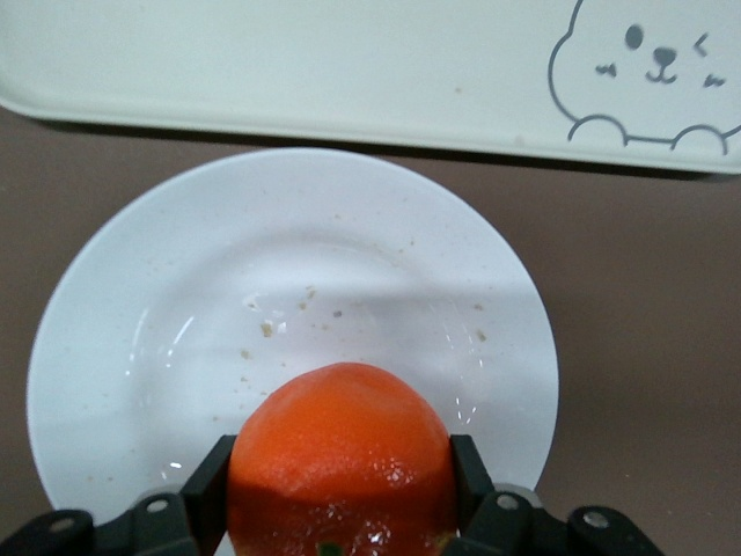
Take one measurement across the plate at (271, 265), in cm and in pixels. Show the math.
True span ≈ 22.5 cm
Edge pixels: (33, 348), (542, 307)
Span in pixels = √((542 - 33)² + (348 - 307)²) = 511 px
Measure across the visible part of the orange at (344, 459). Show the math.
True span ≈ 6.6 cm
Edge pixels: (230, 459), (452, 459)
Span in pixels = 452 - 230 = 222 px
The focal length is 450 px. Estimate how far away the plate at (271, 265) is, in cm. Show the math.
Depth = focal length · true span / span in pixels = 450 · 22.5 / 511 = 19.8 cm
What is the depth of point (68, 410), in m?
0.192
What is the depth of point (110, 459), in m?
0.204
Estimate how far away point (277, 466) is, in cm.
12.2
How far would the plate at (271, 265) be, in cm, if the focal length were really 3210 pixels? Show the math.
Depth = focal length · true span / span in pixels = 3210 · 22.5 / 511 = 141.3 cm
